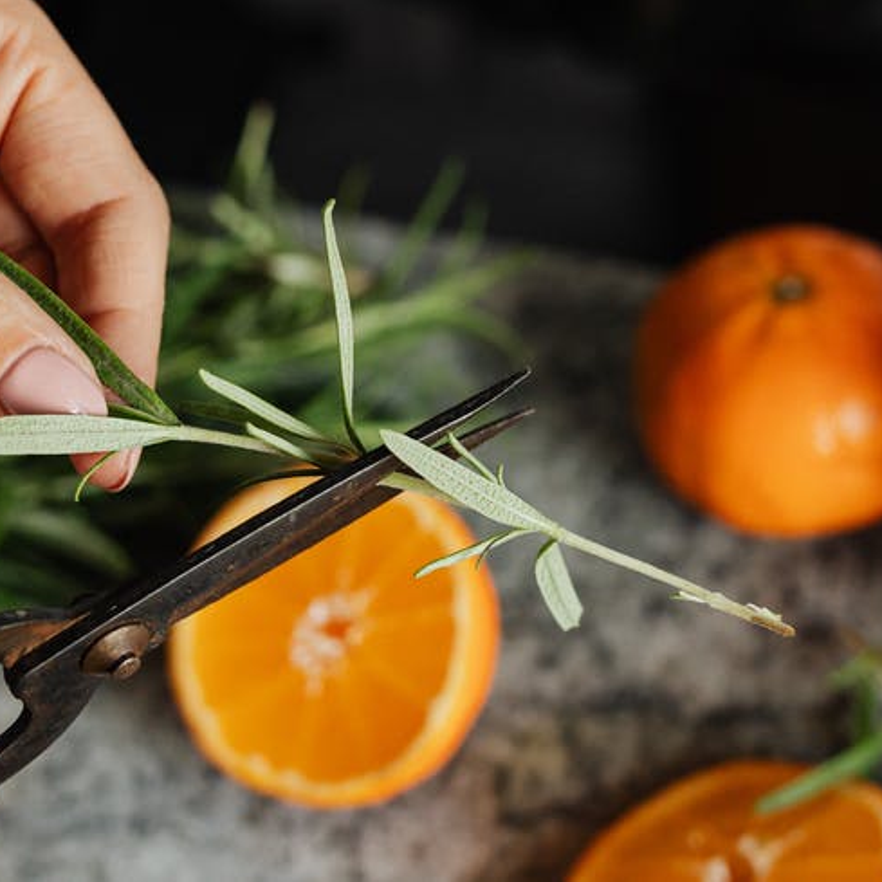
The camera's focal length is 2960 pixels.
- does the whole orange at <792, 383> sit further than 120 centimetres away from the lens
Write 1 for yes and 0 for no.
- 0
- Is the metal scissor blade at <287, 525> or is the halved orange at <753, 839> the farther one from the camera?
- the halved orange
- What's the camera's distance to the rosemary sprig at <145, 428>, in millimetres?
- approximately 421 millimetres
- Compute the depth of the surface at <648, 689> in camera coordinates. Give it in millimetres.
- approximately 589 millimetres
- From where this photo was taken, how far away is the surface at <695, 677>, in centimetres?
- approximately 58.9 centimetres
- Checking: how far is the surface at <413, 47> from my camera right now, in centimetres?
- approximately 71.4 centimetres
